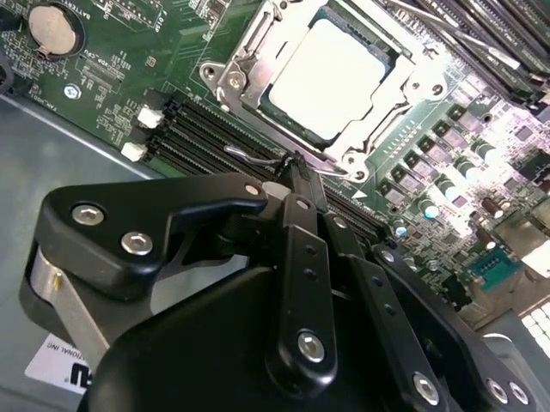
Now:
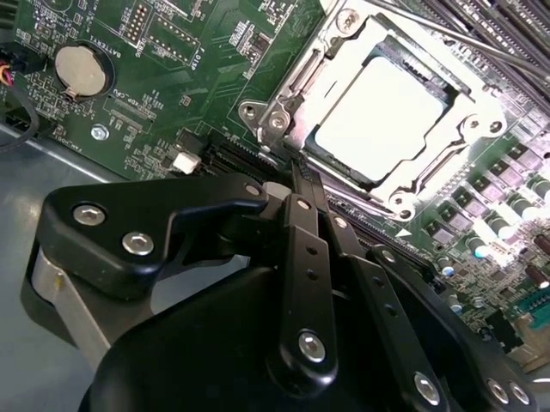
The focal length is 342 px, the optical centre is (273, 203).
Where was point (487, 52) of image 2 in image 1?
[425, 18]
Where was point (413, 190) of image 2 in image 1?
[365, 151]
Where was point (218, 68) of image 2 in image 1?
[180, 30]
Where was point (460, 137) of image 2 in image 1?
[404, 99]
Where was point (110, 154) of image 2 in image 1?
[83, 113]
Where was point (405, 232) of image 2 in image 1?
[360, 193]
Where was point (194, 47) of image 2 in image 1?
[157, 10]
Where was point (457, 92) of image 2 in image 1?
[398, 54]
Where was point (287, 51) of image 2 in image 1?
[242, 15]
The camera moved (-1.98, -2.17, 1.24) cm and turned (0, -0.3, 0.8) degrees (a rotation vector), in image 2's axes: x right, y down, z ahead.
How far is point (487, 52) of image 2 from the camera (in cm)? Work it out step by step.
Match in image 1: (425, 18)
Lens distortion: small
With the camera's turn undone = (425, 18) rotated by (0, 0.3, -0.8) degrees = (425, 15)
Parallax in x = 425 - 487 = -62 px
Pixels from centre = 425 - 273 = 152 px
Depth = (focal length * move right - pixels from centre * move ahead) / parallax = (342 * (-1.98) - 152 * 1.24) / (-62) = (-677.16 - 188.48) / (-62) = -865.64 / (-62) = 14.0 cm
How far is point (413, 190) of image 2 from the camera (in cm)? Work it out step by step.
Match in image 1: (365, 151)
Lens distortion: small
With the camera's turn undone = (365, 151) rotated by (0, 0.3, -0.8) degrees = (366, 150)
Parallax in x = 366 - 413 = -47 px
Pixels from centre = 366 - 273 = 93 px
Depth = (focal length * move right - pixels from centre * move ahead) / parallax = (342 * (-1.98) - 93 * 1.24) / (-47) = (-677.16 - 115.32) / (-47) = -792.48 / (-47) = 16.9 cm
